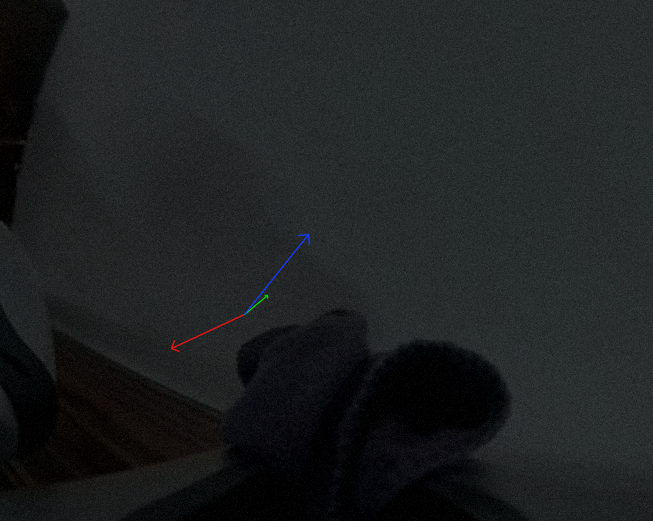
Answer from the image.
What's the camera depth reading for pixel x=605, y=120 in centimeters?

Its depth is about 12.4 centimetres.

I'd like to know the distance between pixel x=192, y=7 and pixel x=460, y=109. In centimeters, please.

Straight line: 21.8 centimetres.

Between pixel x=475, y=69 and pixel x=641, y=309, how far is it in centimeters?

I get 15.4 centimetres.

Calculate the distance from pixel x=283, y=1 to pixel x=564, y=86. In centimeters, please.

17.7 centimetres

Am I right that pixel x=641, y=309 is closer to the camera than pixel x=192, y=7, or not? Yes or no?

Yes.

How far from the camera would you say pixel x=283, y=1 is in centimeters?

18.3 centimetres, roughly.

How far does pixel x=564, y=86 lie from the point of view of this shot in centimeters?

Around 13.1 centimetres.

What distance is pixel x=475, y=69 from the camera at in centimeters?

Somewhere near 14.9 centimetres.

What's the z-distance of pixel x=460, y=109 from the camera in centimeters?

The camera is 15.5 centimetres from pixel x=460, y=109.

